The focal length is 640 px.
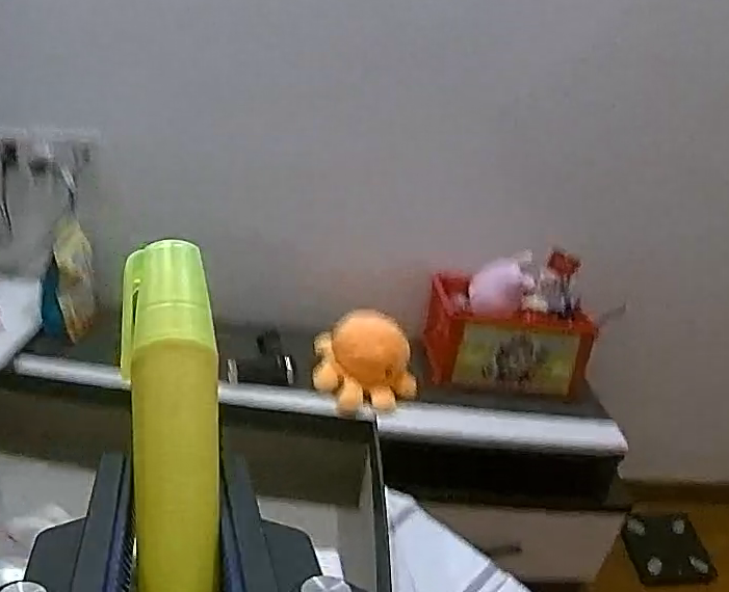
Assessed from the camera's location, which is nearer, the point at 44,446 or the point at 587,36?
the point at 44,446

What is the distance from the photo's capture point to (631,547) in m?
1.412

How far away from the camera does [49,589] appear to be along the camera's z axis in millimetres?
68

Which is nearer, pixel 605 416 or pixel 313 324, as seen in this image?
pixel 605 416

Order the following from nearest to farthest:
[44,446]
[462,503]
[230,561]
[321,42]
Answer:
[230,561] → [44,446] → [462,503] → [321,42]

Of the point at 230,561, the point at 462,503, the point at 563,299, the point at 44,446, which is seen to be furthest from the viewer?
the point at 563,299

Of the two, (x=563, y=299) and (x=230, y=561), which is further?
(x=563, y=299)

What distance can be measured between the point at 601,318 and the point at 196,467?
4.791ft

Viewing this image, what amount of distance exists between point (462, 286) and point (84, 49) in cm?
92.1

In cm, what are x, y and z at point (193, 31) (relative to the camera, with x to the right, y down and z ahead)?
(-31.0, -52.7, 116.4)

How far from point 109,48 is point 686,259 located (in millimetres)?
1377

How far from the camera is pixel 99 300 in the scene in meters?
1.325

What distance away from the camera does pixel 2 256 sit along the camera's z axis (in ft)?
4.144

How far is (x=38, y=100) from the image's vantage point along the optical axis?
1173mm

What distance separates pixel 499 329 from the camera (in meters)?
1.197

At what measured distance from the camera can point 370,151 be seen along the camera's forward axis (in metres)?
1.279

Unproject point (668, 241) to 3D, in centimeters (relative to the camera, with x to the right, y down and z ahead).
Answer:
(73.4, -12.8, 140.0)

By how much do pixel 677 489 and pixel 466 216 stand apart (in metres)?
1.028

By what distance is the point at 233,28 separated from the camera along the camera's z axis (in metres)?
1.169

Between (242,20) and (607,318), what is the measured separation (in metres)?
1.026

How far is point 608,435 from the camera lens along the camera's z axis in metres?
1.145

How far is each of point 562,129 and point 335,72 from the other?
0.493 meters

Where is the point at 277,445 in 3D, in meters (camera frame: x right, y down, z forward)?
(-0.052, 0.091, 0.385)
